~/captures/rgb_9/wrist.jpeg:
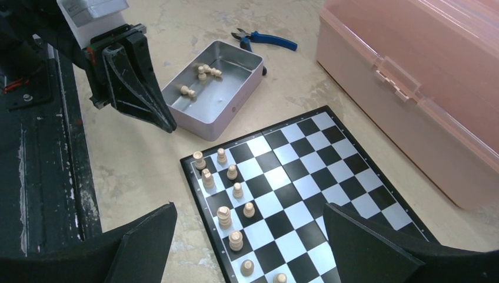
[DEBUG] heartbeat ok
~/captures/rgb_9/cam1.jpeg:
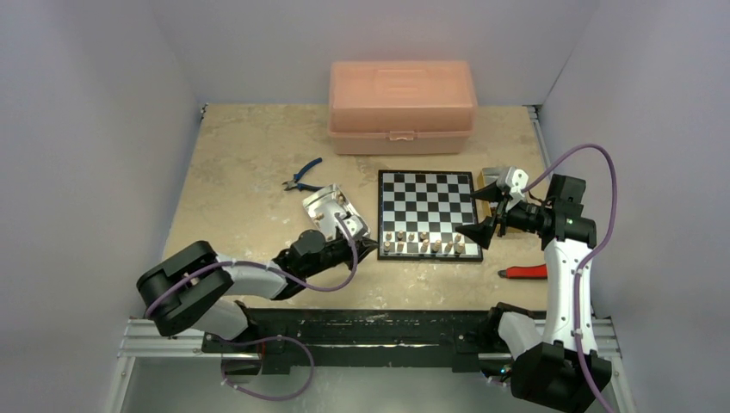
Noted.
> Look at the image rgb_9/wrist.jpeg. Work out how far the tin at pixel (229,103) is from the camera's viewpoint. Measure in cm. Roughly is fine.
Somewhere near 43 cm.
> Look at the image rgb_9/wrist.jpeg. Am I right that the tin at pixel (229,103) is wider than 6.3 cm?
yes
